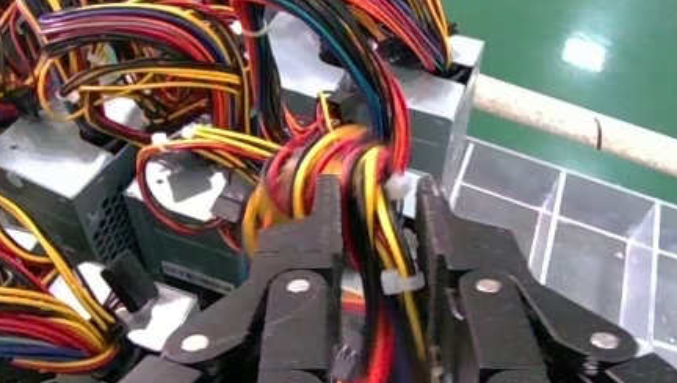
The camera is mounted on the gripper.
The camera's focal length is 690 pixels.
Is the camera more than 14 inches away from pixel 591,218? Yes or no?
yes

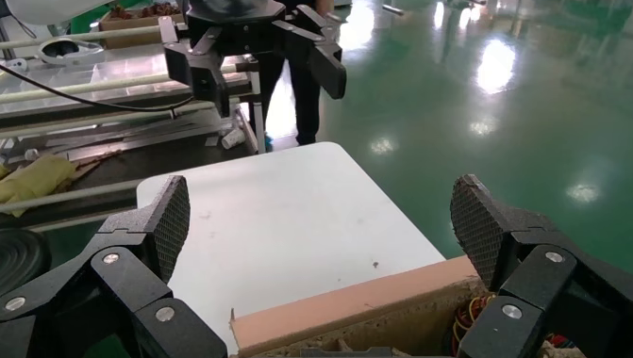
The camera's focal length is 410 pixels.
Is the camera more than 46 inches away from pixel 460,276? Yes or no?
no

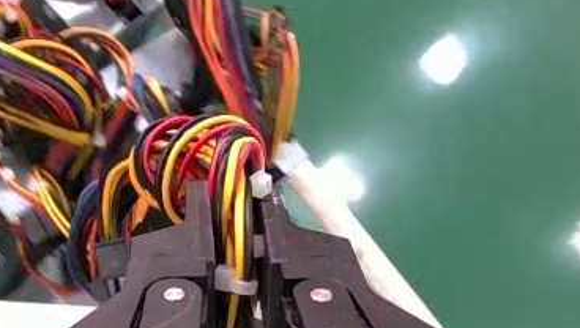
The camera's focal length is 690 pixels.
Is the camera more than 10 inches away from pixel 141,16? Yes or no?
yes

